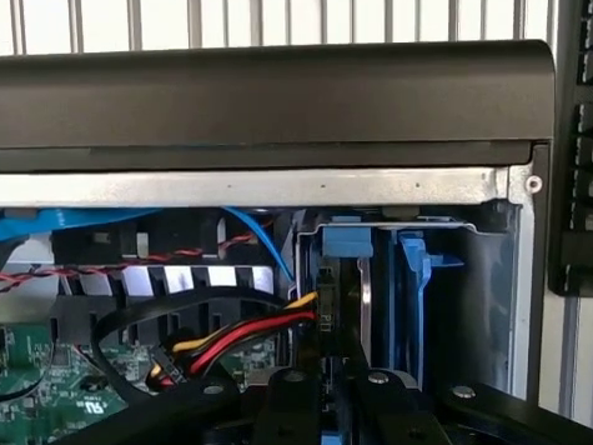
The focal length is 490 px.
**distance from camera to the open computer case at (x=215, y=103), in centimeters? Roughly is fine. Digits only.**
14

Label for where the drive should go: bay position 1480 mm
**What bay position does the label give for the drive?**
The label gives a bay position of 1480 mm.

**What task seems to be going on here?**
Working on a computer's internal parts

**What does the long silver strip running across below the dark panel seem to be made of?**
Bare metal

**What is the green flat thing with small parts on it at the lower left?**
It is a circuit board.

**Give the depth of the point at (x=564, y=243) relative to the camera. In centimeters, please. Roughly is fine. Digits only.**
30

